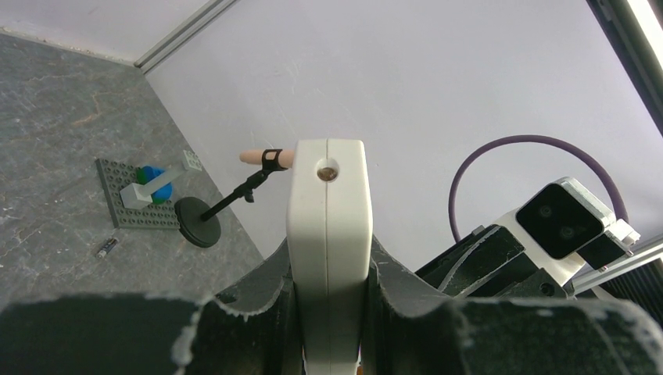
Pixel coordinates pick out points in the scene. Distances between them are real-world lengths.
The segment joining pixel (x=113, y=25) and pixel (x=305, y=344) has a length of 32.9 inches.
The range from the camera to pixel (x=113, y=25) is 27.2 inches.
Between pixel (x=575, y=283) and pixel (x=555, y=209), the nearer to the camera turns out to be pixel (x=555, y=209).
